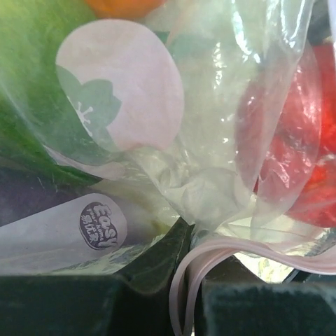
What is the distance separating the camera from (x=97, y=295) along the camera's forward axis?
3.3cm

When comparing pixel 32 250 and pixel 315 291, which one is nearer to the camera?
pixel 315 291

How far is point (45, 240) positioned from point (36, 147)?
0.038 metres

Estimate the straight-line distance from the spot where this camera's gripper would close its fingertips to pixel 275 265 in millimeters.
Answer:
114

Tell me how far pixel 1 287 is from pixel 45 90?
10.8cm

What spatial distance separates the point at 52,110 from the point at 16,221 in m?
0.046

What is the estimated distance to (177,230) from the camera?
0.116 metres

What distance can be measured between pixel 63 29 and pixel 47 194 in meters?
0.068

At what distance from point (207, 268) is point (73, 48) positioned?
100mm

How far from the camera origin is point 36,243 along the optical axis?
0.129 metres

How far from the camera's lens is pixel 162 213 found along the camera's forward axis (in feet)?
0.523

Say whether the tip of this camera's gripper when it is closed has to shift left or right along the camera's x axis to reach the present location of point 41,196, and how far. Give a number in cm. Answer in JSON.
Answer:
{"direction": "left", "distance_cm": 6.6}

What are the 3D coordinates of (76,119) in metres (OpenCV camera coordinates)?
(-0.038, -0.020, 0.133)

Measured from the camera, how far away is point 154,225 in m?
0.157

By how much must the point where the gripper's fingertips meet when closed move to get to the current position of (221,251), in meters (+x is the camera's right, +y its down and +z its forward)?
(0.002, 0.000, -0.057)

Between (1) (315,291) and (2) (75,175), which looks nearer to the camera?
(1) (315,291)

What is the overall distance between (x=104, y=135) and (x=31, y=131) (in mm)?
29

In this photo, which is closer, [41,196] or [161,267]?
[161,267]

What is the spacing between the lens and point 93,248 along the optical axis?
0.139m

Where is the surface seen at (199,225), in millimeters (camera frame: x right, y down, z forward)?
(13, 24, 124)

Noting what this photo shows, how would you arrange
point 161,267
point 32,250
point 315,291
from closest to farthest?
1. point 315,291
2. point 161,267
3. point 32,250

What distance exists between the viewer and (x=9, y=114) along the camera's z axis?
5.04 inches

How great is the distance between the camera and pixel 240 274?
0.244 ft

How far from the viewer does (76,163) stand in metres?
0.139

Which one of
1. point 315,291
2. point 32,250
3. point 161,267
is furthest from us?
point 32,250

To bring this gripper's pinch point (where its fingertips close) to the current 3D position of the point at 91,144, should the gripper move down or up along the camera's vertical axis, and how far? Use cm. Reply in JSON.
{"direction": "up", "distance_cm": 3.5}

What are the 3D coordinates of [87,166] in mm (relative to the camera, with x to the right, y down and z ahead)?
(-35, 0, 140)
